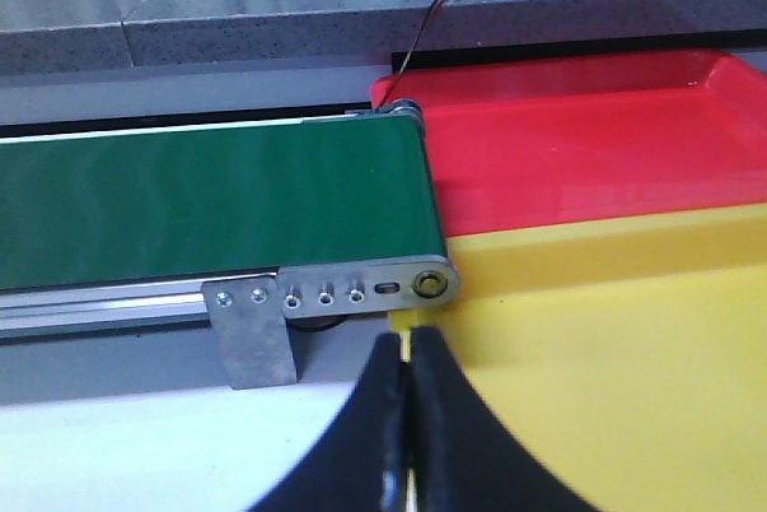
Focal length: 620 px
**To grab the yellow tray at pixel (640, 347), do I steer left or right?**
right

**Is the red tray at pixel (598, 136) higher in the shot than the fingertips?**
yes

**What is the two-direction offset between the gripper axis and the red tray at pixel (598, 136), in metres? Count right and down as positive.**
(+0.154, +0.055)

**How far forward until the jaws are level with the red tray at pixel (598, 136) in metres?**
0.407

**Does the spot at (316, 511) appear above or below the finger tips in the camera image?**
below

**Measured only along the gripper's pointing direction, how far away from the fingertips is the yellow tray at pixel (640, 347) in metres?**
0.178

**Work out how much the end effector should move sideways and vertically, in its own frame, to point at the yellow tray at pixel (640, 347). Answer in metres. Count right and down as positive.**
(+0.116, +0.107)

